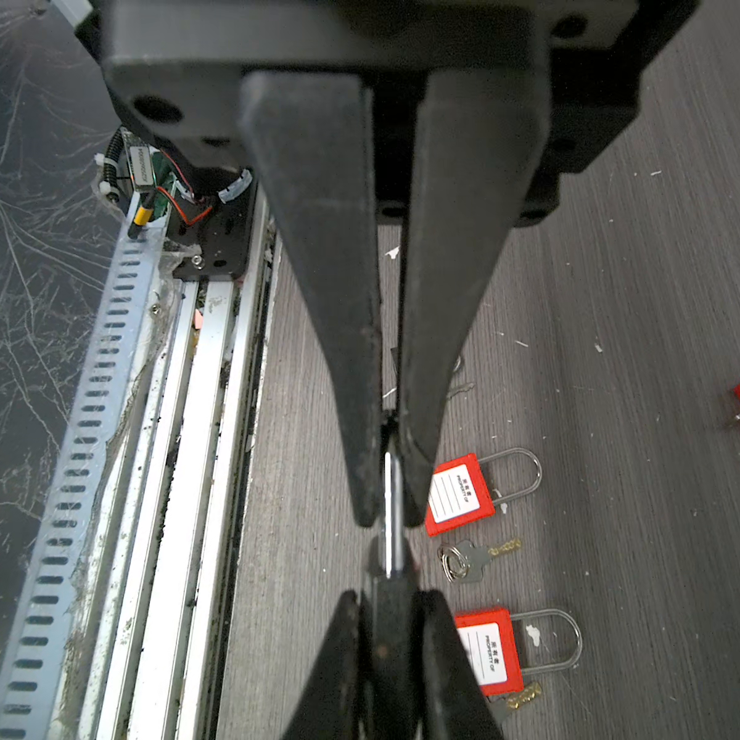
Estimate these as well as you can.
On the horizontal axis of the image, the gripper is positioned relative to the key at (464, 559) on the left.
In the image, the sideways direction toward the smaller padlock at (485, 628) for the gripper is right.
